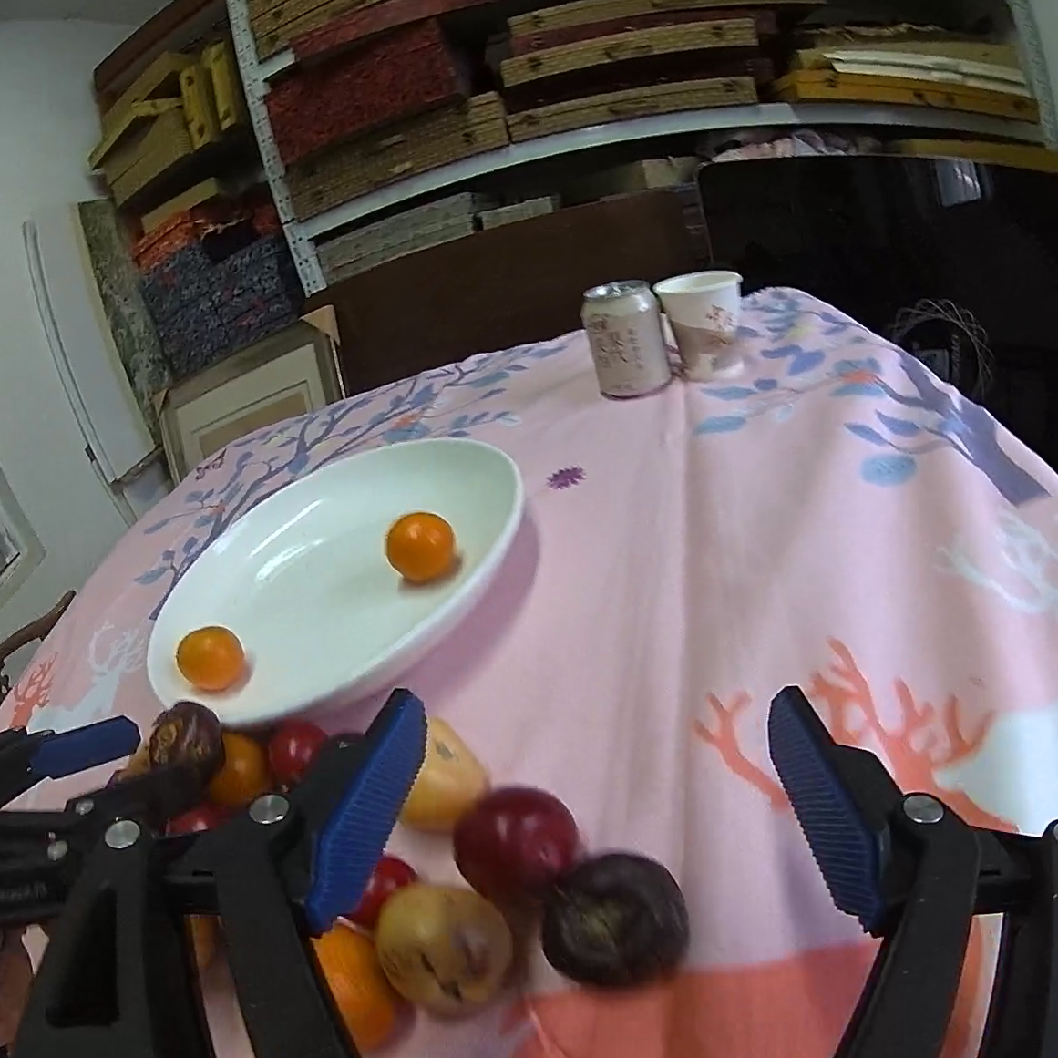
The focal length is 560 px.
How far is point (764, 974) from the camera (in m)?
0.118
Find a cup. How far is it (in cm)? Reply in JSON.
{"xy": [699, 304], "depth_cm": 41.2}
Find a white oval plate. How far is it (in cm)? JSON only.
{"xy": [304, 583], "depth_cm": 32.6}
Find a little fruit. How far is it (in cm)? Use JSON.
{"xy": [451, 777], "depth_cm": 17.3}
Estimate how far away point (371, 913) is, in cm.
13.8
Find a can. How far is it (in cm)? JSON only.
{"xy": [619, 313], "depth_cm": 41.8}
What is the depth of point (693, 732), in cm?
18.9
